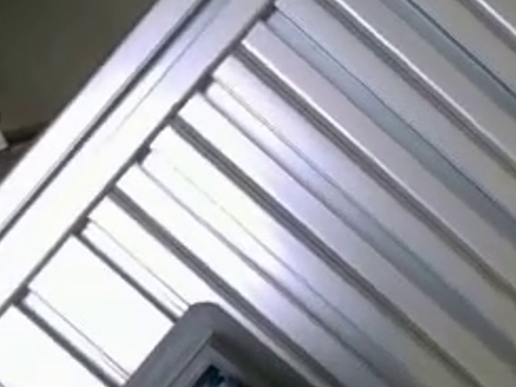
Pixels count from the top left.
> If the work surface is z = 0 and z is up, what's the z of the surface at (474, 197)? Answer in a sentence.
Measured up from the work surface, the surface at (474, 197) is at 0.0 centimeters.
